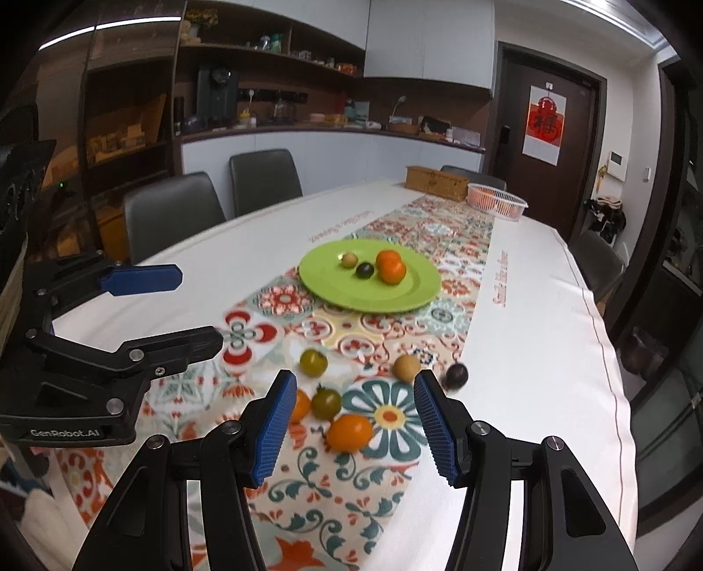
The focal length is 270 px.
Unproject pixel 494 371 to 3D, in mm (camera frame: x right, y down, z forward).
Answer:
(167, 83, 288)

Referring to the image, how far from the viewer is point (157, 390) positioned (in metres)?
0.22

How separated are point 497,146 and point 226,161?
2097mm

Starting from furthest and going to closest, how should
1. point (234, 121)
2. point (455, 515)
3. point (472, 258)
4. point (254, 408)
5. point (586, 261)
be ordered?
point (234, 121), point (586, 261), point (472, 258), point (455, 515), point (254, 408)

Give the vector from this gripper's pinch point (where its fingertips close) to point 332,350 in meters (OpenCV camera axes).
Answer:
(-0.027, 0.018, 0.172)

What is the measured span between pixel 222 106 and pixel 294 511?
68.13 inches

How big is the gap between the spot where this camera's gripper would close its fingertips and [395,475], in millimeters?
126

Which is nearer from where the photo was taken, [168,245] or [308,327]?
[308,327]

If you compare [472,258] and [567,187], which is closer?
[472,258]

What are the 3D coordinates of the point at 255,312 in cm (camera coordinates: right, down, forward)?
(-13.4, 1.4, 34.4)

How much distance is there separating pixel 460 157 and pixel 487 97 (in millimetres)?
625

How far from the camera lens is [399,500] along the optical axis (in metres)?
0.17

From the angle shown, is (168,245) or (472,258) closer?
(472,258)

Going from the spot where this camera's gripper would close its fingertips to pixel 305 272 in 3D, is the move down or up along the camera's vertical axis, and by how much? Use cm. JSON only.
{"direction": "up", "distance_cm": 8.2}

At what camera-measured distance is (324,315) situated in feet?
1.15

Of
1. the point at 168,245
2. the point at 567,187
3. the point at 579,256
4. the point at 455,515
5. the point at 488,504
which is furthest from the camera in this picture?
the point at 567,187

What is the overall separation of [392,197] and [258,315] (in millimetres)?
727

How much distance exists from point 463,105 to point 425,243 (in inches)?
76.74

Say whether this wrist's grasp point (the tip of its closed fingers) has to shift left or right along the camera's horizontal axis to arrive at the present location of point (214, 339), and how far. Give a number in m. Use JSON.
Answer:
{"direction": "left", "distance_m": 0.070}

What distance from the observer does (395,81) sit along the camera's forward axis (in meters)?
1.67

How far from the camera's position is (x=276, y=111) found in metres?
1.42

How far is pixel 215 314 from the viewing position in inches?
13.16

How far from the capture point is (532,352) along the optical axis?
317 millimetres

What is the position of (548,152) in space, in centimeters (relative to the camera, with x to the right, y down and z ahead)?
(163.8, -127.9, 160.5)

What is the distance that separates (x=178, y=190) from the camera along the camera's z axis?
0.77 meters

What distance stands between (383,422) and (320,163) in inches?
65.37

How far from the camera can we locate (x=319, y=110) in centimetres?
183.9
